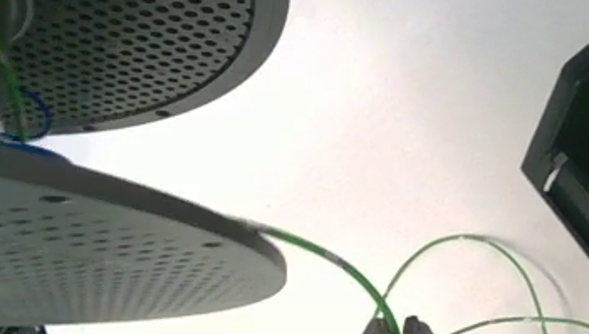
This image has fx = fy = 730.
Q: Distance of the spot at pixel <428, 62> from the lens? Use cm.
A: Roughly 36.1 centimeters from the viewpoint.
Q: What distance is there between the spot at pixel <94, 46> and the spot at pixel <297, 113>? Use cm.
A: Just about 22.6 centimeters.
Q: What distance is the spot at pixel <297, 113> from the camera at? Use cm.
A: Roughly 40.5 centimeters.
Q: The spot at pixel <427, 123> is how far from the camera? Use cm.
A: 35.6 centimeters, roughly.
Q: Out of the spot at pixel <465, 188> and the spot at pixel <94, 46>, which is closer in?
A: Closer: the spot at pixel <94, 46>
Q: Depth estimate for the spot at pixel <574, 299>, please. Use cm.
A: Approximately 29.6 centimeters.
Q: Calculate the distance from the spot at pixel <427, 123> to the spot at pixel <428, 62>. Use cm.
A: Estimated: 3.1 centimeters.
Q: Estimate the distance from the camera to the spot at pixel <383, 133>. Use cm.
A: Estimated at 37.0 centimeters.
